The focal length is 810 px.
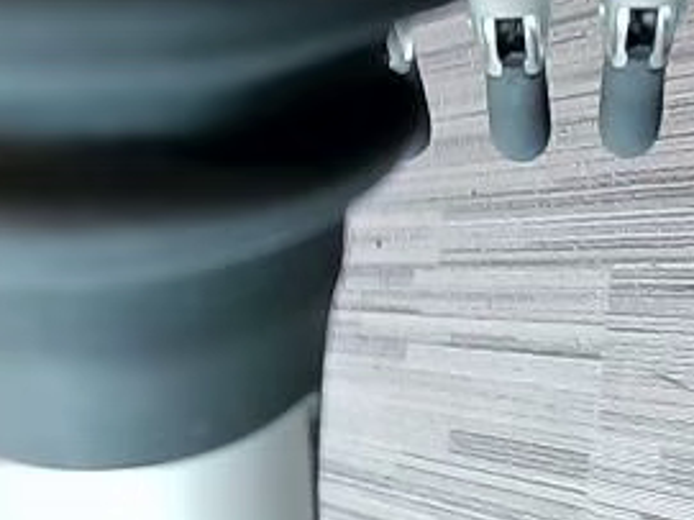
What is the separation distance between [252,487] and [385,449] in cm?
92.1

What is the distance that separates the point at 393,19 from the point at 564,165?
0.803 metres

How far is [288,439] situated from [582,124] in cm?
79.7

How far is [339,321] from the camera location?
109.0cm

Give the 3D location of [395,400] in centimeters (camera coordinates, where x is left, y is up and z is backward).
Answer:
(-6.2, -17.3, -97.7)

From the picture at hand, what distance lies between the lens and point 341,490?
1.026 metres

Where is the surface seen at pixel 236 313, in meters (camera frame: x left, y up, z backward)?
(0.008, -0.004, -0.066)

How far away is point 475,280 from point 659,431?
0.940 ft

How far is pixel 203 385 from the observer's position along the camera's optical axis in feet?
0.226

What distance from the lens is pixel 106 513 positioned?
0.076 meters

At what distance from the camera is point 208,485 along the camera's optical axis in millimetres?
77

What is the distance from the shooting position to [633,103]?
16.2 centimetres

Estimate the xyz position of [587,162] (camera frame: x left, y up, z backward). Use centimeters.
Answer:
(-24.9, 10.0, -80.7)

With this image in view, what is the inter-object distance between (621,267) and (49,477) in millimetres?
741

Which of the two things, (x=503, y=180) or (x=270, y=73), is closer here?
(x=270, y=73)

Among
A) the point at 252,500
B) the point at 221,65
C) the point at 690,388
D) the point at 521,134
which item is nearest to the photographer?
the point at 221,65

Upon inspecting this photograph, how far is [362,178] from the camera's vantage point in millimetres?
68

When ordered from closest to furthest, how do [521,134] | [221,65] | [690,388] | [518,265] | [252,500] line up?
[221,65] → [252,500] → [521,134] → [690,388] → [518,265]

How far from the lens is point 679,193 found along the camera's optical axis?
71.6 cm

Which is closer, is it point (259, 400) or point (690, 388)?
point (259, 400)

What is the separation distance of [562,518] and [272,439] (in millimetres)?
753

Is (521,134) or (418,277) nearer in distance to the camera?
(521,134)

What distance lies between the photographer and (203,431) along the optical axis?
0.239 feet
